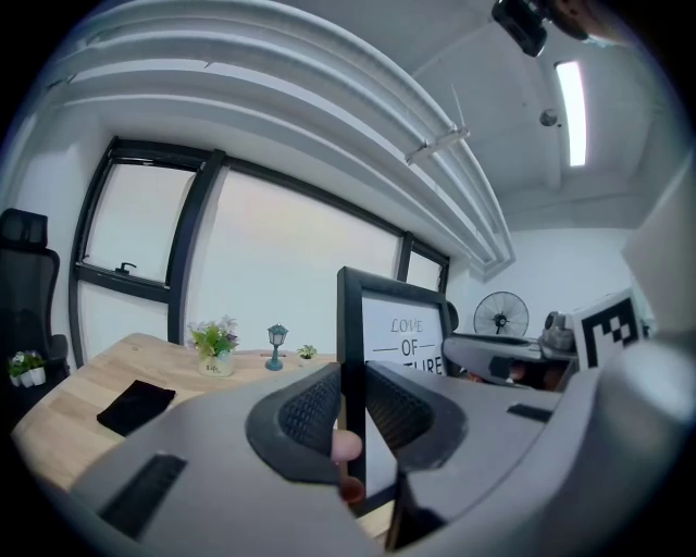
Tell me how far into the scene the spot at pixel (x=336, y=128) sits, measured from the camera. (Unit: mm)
753 mm.

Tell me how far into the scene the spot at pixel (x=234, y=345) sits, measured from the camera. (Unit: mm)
424 mm.

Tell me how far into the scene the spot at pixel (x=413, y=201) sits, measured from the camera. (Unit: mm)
1211 mm.

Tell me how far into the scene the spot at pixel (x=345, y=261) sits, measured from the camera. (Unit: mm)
1282 mm.

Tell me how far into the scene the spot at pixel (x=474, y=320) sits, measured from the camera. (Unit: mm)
1976 mm.

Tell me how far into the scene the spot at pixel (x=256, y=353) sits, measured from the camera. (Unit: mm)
654 mm.

